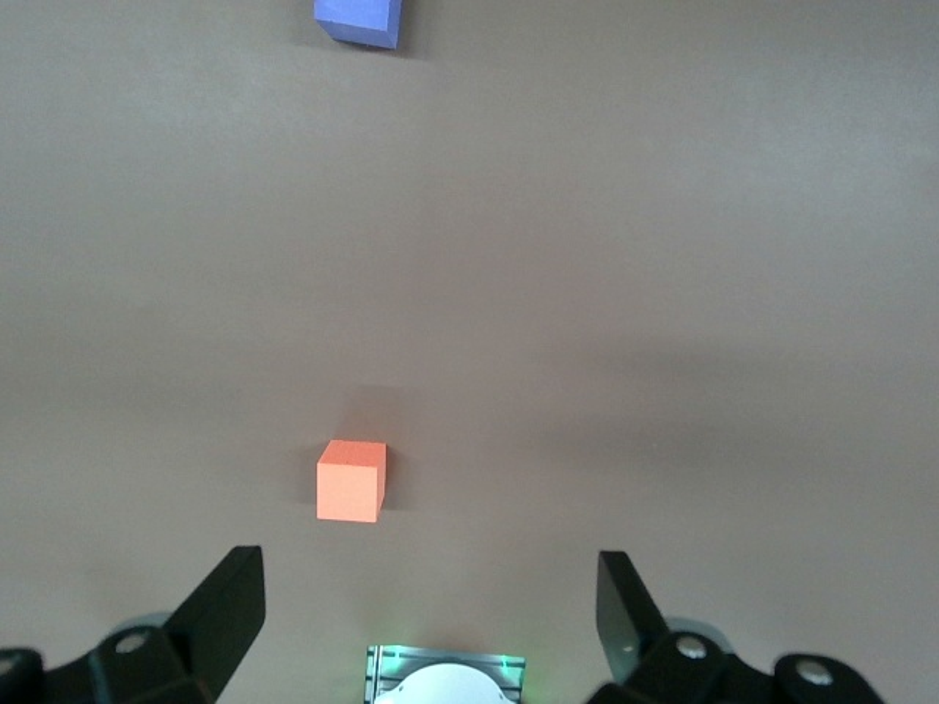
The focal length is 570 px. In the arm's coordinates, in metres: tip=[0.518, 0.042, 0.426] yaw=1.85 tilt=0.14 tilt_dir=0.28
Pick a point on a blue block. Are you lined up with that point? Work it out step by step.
Blue block: pixel (370, 22)
Spot straight below the gripper: (457, 308)
Error right in the image ≈ -0.065 m
Error up in the image ≈ 0.244 m
Image right, in the arm's axes = (cos(yaw), sin(yaw)) = (cos(1.85), sin(1.85)) = (-0.276, 0.961)
Image up, in the arm's axes = (-sin(yaw), cos(yaw)) = (-0.961, -0.276)
Move = error right × image right + error up × image up = -0.065 × (-0.276, 0.961) + 0.244 × (-0.961, -0.276) = (-0.217, -0.130) m
New position = tip + move = (0.518, 0.042) + (-0.217, -0.130) = (0.301, -0.088) m
Distance to move = √((-0.217)² + (-0.130)²) = 0.253 m
Lined up (within 0.02 m)? 0.253 ≥ 0.02, so no
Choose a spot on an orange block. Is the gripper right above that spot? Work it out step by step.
Orange block: pixel (349, 468)
Spot straight below the gripper: (457, 308)
Error right in the image ≈ -0.109 m
Error up in the image ≈ -0.151 m
Image right, in the arm's axes = (cos(yaw), sin(yaw)) = (cos(1.85), sin(1.85)) = (-0.276, 0.961)
Image up, in the arm's axes = (-sin(yaw), cos(yaw)) = (-0.961, -0.276)
Move = error right × image right + error up × image up = -0.109 × (-0.276, 0.961) + (-0.151) × (-0.961, -0.276) = (0.175, -0.063) m
New position = tip + move = (0.518, 0.042) + (0.175, -0.063) = (0.693, -0.021) m
Distance to move = √(0.175² + (-0.063)²) = 0.186 m
Lined up (within 0.02 m)? 0.186 ≥ 0.02, so no
